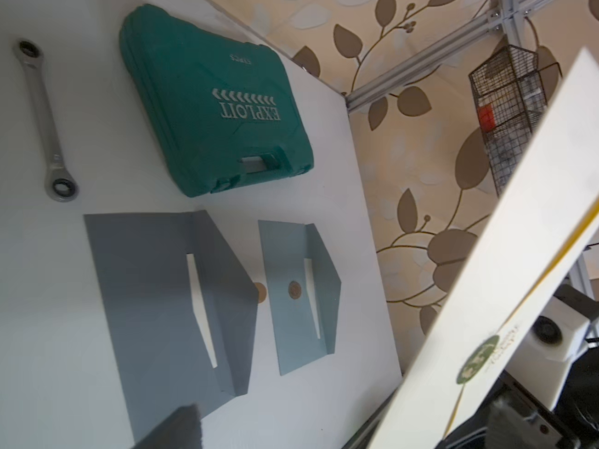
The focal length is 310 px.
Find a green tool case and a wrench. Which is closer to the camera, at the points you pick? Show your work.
Green tool case: pixel (213, 86), depth ≈ 38.0 cm
Wrench: pixel (63, 189), depth ≈ 27.8 cm
Depths: 27.8 < 38.0
Answer: wrench
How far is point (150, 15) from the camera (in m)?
0.33
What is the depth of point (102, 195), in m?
0.30
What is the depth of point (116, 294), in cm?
29.6
